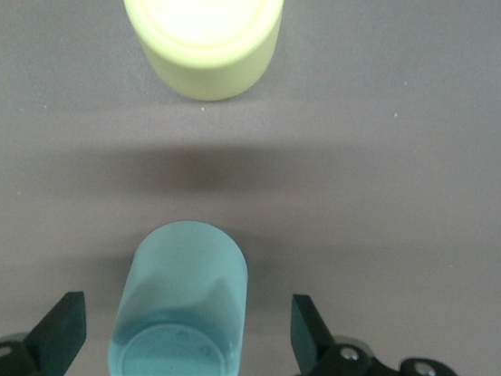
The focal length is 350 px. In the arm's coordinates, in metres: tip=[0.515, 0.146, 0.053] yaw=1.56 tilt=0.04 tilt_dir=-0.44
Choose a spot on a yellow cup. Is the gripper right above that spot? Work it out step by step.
Yellow cup: at (204, 13)
Where the gripper would land: (192, 302)
Gap right in the picture ~ 0.009 m
Gap up in the picture ~ 0.120 m
Picture right, in the arm's axes = (cos(yaw), sin(yaw)) = (cos(1.56), sin(1.56)) = (0.011, 1.000)
Picture up, in the arm's axes = (-sin(yaw), cos(yaw)) = (-1.000, 0.011)
Move = gap right * picture right + gap up * picture up = 0.009 * (0.011, 1.000) + 0.120 * (-1.000, 0.011) = (-0.120, 0.010) m
New position = tip + move = (0.515, 0.146) + (-0.120, 0.010) = (0.395, 0.156) m
Length of the move = sqrt((-0.120)**2 + 0.010**2) = 0.120 m
Lined up (within 0.02 m)? 0.120 >= 0.02, so no
